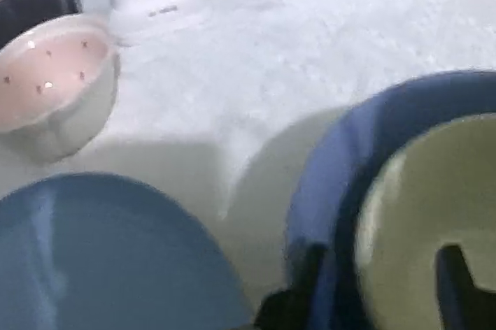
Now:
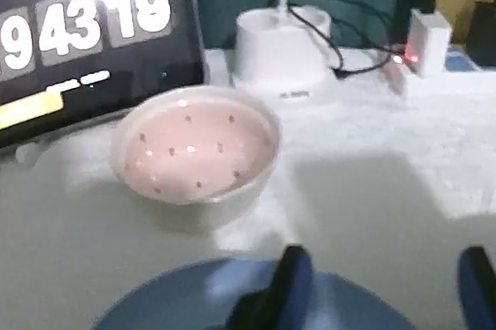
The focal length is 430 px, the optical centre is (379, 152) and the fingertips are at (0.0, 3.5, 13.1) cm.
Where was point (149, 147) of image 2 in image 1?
[15, 88]
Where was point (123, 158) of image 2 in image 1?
out of view
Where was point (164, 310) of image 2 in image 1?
[3, 237]
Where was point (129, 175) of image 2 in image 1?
out of view
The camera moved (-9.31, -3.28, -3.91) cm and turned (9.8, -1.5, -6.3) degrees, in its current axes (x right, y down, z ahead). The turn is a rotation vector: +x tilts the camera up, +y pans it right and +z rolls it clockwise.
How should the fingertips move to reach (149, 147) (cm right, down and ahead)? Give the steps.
Match in image 1: (15, 88)
Lens distortion: too large to triangulate
Depth ≈ 28.8 cm
Right of the camera ≈ -17.2 cm
Down from the camera ≈ -0.4 cm
From the fingertips = (right, down, depth) − fingertips = (-17.2, -0.4, 28.8) − (0.0, 3.5, 13.1) = (-17.2, -3.9, 15.7) cm
Between the fingers? no
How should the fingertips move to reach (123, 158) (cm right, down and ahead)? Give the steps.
Match in image 1: out of view, so can't triangulate
Depth ≈ 25.1 cm
Right of the camera ≈ -17.2 cm
Down from the camera ≈ 0.4 cm
From the fingertips = (right, down, depth) − fingertips = (-17.2, 0.4, 25.1) − (0.0, 3.5, 13.1) = (-17.2, -3.1, 12.0) cm
Between the fingers? no
